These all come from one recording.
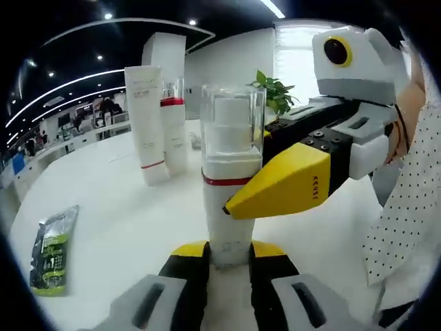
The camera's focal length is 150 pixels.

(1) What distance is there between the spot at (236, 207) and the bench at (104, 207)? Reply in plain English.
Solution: It's about 206 millimeters.
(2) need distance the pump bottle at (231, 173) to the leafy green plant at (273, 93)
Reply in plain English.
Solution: Around 904 millimeters.
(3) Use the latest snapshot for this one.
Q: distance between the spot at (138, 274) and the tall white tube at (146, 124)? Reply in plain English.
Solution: My estimate is 183 millimeters.
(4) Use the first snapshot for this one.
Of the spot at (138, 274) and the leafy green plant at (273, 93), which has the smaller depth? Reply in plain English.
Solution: The spot at (138, 274).
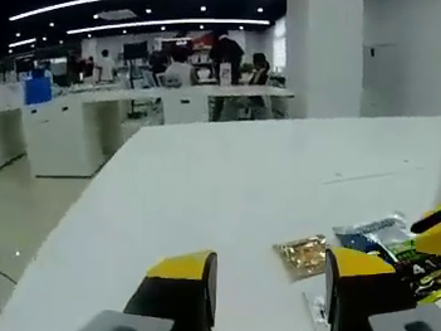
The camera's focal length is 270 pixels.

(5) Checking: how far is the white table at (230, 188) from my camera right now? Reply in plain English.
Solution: Roughly 460 millimeters.
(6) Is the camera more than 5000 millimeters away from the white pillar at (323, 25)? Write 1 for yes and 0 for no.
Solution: 0
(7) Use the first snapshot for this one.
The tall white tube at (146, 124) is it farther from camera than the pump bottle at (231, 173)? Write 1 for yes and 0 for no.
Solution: 1
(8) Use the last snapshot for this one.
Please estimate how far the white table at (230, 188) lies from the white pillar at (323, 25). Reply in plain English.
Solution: Approximately 2574 millimeters.
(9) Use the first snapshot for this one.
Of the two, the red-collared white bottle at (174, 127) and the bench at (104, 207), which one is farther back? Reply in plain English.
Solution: The red-collared white bottle.
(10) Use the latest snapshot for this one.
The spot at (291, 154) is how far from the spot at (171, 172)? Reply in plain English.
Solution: My estimate is 283 millimeters.
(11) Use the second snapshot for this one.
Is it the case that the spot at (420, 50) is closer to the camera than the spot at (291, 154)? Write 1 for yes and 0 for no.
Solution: 0
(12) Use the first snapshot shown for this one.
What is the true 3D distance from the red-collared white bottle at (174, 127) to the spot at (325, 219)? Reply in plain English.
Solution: Close to 251 millimeters.
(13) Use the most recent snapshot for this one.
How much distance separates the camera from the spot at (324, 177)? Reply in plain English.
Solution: Looks like 470 millimeters.
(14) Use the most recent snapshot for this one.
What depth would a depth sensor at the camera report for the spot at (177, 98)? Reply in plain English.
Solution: Its depth is about 2277 millimeters.
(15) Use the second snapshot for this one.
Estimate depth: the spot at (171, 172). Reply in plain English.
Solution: About 532 millimeters.
